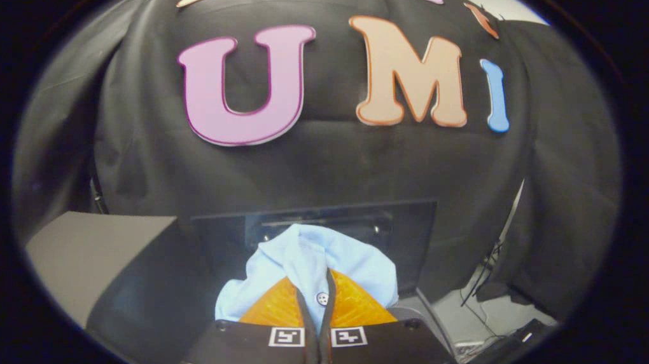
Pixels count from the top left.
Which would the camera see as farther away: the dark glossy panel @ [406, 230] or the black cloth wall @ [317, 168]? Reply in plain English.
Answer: The black cloth wall lies farther out.
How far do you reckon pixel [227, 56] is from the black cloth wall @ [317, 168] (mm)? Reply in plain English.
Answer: Close to 347 millimetres.
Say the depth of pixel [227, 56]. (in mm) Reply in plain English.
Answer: It's 324 millimetres away.
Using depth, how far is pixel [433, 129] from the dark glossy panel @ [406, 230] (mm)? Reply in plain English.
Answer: The distance is about 314 millimetres.
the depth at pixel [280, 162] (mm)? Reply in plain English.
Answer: Somewhere near 420 millimetres.
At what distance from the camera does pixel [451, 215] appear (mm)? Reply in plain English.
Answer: 536 millimetres or so.
